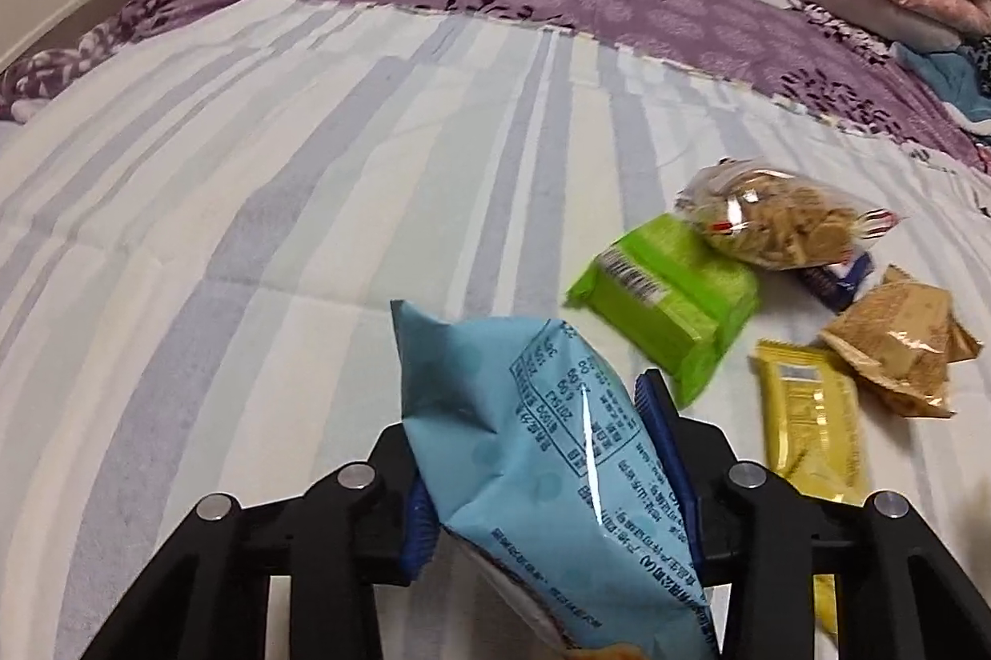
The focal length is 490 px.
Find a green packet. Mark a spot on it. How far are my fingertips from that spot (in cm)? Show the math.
Where the fingertips would meet: pixel (547, 389), depth ≈ 13.1 cm
Green packet: pixel (675, 297), depth ≈ 19.2 cm
Ahead = object depth - fingertip depth = 19.2 - 13.1 = 6.1 cm
Right of the fingertips ≈ 5.1 cm
Down from the fingertips ≈ -2.0 cm
Distance = √(ahead² + right² + down²) = √(6.1² + 5.1² + (-2.0)²) = 8.2 cm
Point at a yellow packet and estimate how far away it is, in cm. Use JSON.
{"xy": [808, 394], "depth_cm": 18.5}
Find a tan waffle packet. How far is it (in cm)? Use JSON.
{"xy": [902, 337], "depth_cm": 18.7}
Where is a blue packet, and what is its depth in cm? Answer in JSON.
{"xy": [533, 449], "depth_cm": 7.8}
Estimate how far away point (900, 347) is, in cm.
18.6
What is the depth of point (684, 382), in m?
0.186
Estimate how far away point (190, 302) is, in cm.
17.2
